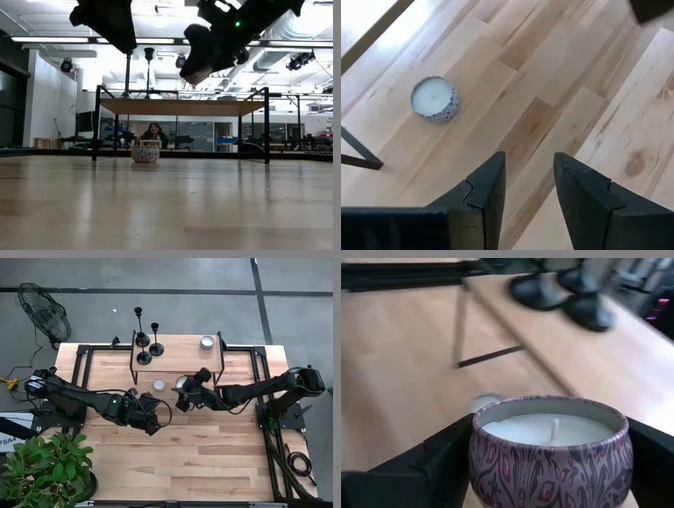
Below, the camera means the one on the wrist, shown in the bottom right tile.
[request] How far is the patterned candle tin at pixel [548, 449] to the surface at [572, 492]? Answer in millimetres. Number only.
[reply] 13
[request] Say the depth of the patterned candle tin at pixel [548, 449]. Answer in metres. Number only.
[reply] 0.061
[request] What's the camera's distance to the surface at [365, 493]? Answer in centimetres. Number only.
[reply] 4.1
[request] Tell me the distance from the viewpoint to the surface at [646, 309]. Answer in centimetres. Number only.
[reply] 247.7
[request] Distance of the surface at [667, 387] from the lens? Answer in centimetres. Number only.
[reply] 21.0
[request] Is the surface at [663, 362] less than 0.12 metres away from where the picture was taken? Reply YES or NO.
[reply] NO.
